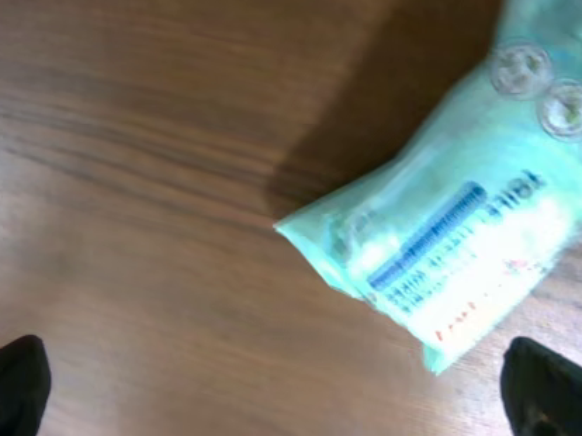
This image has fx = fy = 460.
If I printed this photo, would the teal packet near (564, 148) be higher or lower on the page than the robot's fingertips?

higher

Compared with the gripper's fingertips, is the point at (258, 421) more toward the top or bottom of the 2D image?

bottom

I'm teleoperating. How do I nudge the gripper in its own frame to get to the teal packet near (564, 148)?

7.2 cm to the right / 3.6 cm up / 3.5 cm forward

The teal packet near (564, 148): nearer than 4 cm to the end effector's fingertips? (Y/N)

N

